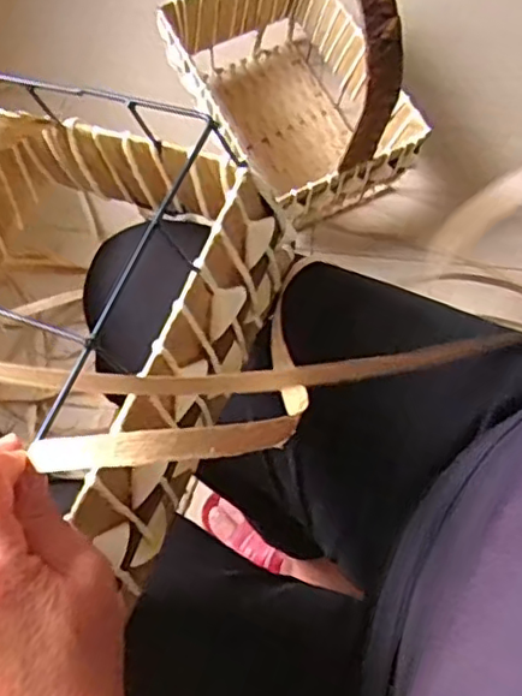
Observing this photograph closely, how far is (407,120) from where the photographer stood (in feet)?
3.04

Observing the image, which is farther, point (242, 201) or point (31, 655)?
point (242, 201)

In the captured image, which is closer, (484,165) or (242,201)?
(242,201)

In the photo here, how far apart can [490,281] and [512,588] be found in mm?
767

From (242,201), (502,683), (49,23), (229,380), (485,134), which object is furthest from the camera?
(485,134)

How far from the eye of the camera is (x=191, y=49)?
104.9 cm

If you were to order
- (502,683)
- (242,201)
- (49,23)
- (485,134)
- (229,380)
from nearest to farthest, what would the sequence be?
(502,683)
(229,380)
(242,201)
(49,23)
(485,134)

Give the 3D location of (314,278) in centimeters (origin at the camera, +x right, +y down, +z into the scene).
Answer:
(3.7, -5.1, 51.8)

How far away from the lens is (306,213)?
92.5 centimetres

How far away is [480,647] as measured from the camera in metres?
0.26

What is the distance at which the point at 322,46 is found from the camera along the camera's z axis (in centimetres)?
106.8

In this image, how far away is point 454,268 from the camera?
40.70 inches

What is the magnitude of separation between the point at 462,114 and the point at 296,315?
3.833 ft

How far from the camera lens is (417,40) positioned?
4.692 ft

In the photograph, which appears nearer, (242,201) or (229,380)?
(229,380)

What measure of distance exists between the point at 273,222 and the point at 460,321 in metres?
0.17

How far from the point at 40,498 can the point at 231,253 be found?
0.603 feet

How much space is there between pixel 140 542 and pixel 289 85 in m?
0.87

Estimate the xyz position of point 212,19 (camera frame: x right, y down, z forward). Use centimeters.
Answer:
(-7.2, -47.8, 102.4)

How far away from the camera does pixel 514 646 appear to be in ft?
0.83

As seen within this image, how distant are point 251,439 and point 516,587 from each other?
0.12 metres

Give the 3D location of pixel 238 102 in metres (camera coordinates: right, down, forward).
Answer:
(-0.035, -0.370, 1.067)

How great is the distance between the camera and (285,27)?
1108mm
